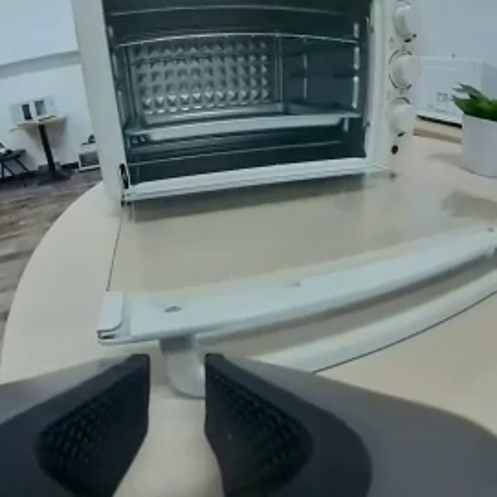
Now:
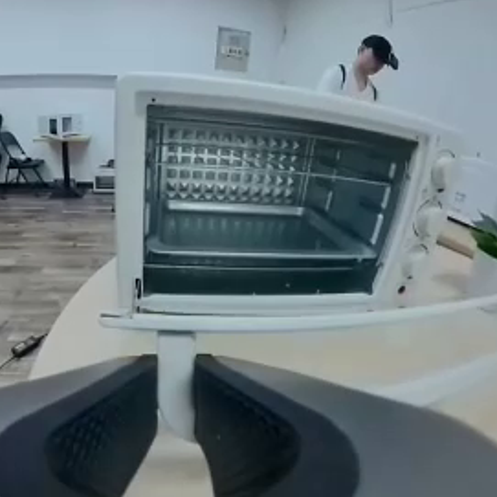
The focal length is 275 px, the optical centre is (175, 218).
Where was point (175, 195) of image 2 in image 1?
[152, 112]
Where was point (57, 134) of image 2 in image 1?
[32, 119]
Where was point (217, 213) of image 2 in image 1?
[197, 118]
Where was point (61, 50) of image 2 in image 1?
[20, 35]
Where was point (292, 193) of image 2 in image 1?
[269, 92]
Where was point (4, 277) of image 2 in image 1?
[7, 265]
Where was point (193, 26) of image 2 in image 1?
out of view
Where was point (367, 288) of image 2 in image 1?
[360, 153]
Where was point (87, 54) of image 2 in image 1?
[46, 34]
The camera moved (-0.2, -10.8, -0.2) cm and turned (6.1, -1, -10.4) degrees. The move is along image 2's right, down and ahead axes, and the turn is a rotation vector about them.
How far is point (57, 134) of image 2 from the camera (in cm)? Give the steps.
Same point in image 1: (32, 119)
Lens distortion: too large to triangulate
Depth by eye ≈ 278.6 cm
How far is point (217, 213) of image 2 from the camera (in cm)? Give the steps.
Same point in image 1: (197, 118)
Lens distortion: small
Without the rotation = (197, 118) rotated by (-6.1, 1, 10.4) degrees = (216, 156)
Disparity in y = 156 − 213 = -57 px
Pixels from centre = 156 − 218 = -62 px
Depth = (focal length × move down − pixels from centre × move ahead) ÷ disparity = (275 × (-10.8) − (-62) × (-0.2)) ÷ (-57) = (-2970 − 12.4) ÷ (-57) = -2982.4 ÷ (-57) = 52.3 cm
